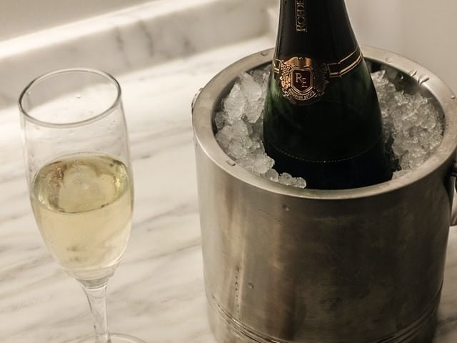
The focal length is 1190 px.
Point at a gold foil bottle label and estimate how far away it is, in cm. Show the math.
Pixel: (310, 76)
Edge pixels: (279, 85), (361, 61)
Span in pixels = √((361 - 279)² + (85 - 61)²) = 85 px
Real span ≈ 6.0 cm
Depth = focal length · real span / span in pixels = 1190 · 6.0 / 85 = 84.0 cm
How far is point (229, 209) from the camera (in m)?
0.78
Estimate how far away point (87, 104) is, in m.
0.83
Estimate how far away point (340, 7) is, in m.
0.82
